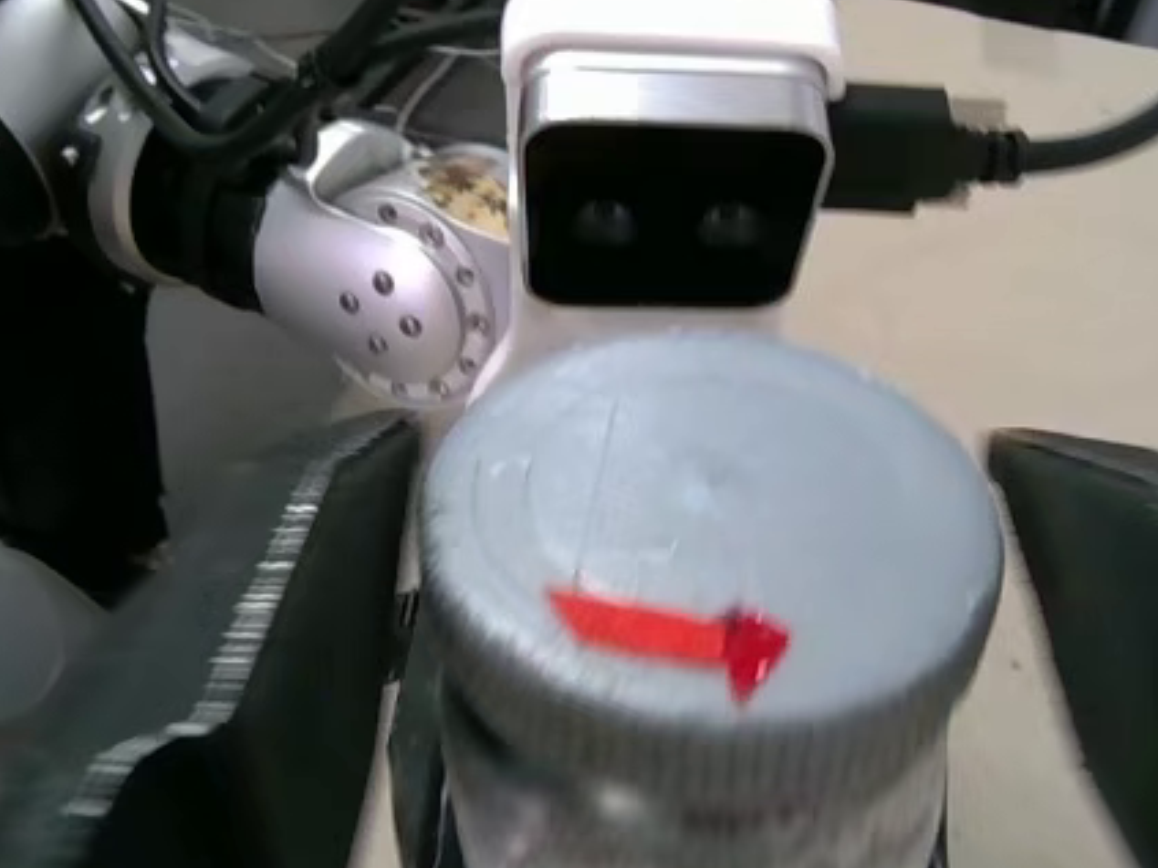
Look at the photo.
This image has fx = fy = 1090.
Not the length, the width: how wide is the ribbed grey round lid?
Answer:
about 4.2 cm
